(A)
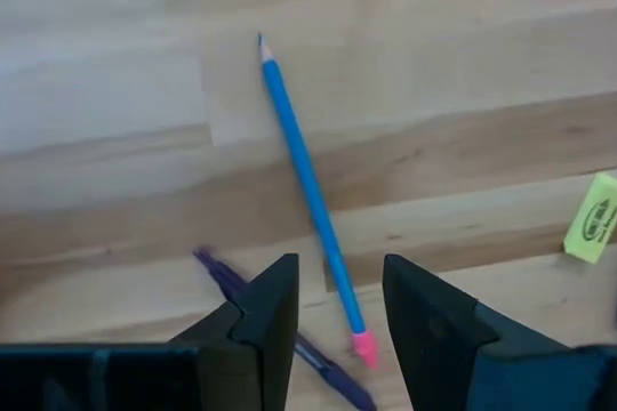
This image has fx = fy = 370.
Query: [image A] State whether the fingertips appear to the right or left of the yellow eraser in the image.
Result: left
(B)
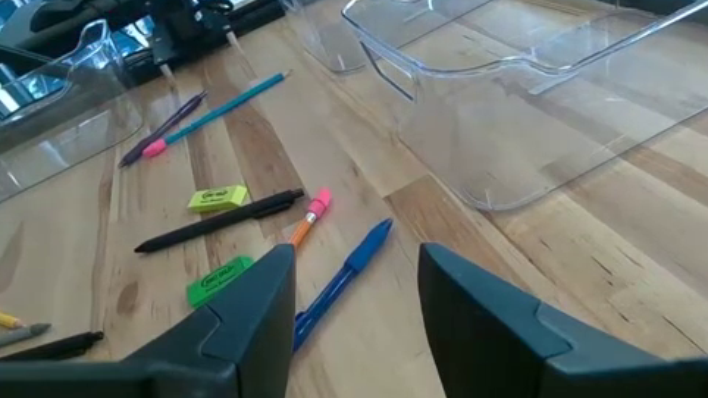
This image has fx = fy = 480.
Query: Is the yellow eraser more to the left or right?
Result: left
